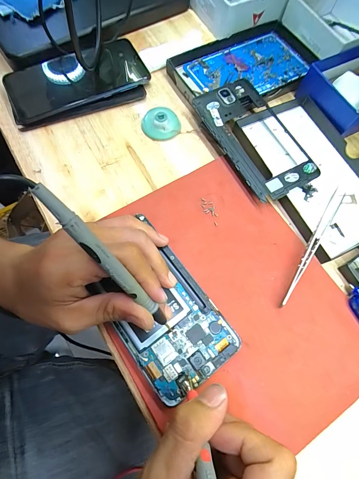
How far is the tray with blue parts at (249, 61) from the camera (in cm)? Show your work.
Endpoints: (178, 90), (304, 45)
Actual size ~ 16.7 cm
Size in pixels = sqrt((304 - 178)**2 + (90 - 45)**2) = 134 px
Focal length ~ 260 px
Distance from the camera = focal length * actual size / size in pixels = 260 * 16.7 / 134 = 32.4 cm
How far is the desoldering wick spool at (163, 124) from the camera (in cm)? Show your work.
Endpoints: (141, 124), (180, 124)
Actual size ~ 4.5 cm
Size in pixels = 180 - 141 = 39 px
Distance from the camera = focal length * actual size / size in pixels = 260 * 4.5 / 39 = 30.0 cm
